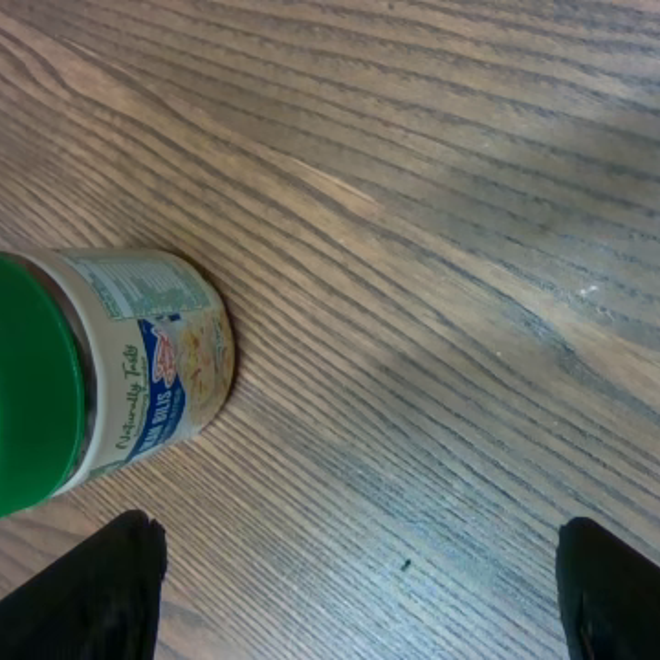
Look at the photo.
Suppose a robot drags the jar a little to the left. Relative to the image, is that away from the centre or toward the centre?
away from the centre
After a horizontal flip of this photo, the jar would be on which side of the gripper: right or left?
right
